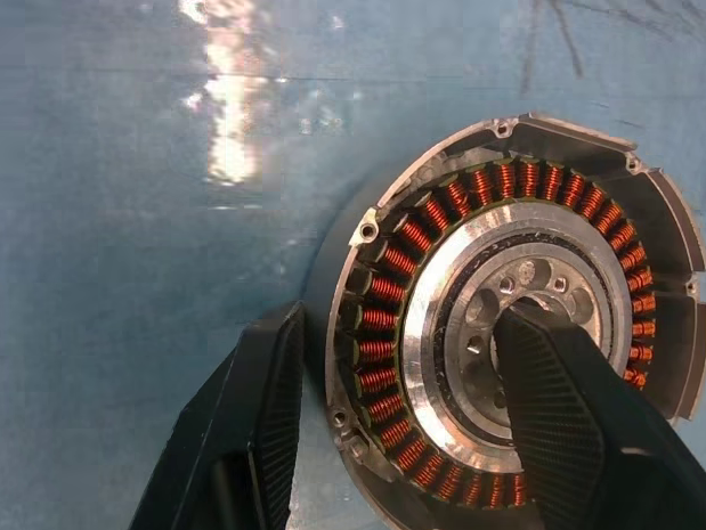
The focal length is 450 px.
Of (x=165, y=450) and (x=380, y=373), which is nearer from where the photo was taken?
(x=165, y=450)

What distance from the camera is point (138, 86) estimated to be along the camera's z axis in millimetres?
99

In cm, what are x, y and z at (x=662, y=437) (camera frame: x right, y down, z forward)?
(4.3, 2.4, 6.2)

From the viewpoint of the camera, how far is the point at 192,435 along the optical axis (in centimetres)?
6.5

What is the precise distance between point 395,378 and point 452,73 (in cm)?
8.9

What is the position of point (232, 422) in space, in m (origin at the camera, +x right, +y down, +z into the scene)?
(-0.017, 0.023, 0.064)

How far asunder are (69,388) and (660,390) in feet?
0.491

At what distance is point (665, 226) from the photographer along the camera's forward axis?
11.7 centimetres

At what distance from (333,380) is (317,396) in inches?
0.72

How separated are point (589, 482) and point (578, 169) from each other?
3.20 inches

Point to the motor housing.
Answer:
(475,374)

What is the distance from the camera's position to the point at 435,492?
0.334ft

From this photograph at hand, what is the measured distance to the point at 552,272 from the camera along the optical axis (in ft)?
0.351

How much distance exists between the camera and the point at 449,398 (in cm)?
10.2

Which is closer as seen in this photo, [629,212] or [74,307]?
[74,307]

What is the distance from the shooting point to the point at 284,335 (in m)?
0.083

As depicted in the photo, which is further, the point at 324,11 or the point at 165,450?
the point at 324,11

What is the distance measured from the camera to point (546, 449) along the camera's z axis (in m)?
0.075
